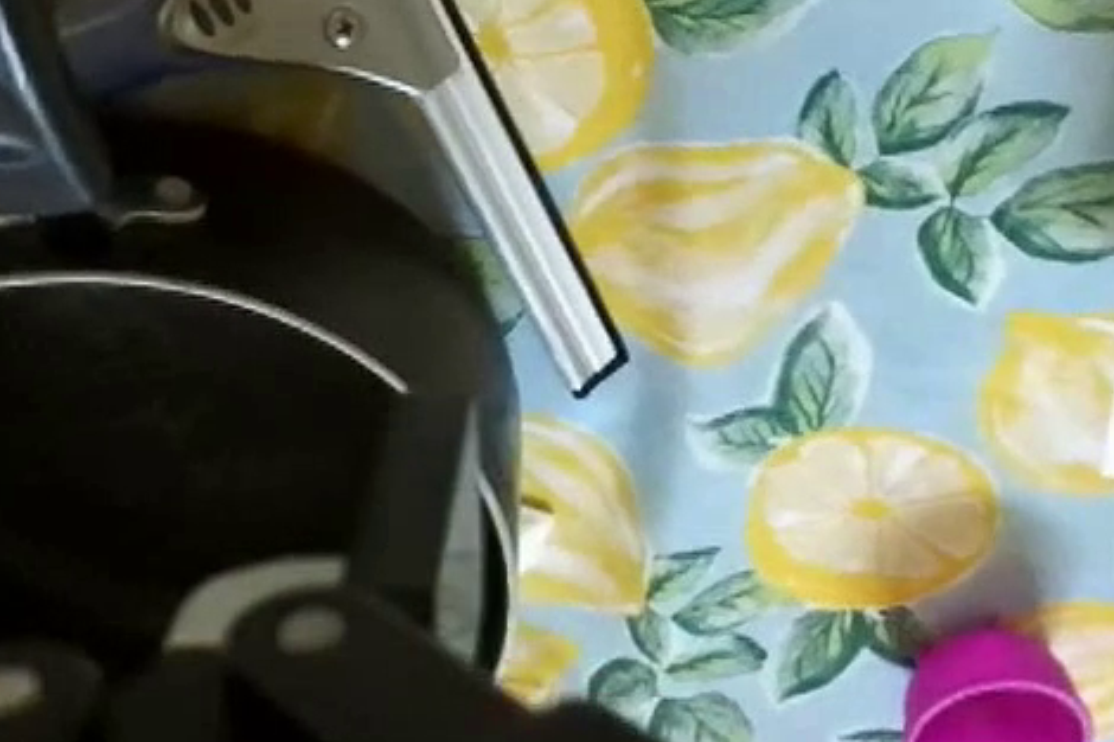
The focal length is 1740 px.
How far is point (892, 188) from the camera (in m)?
0.46
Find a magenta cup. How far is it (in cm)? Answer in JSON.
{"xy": [989, 712], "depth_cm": 54.0}
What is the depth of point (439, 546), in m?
0.13
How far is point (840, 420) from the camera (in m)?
0.50
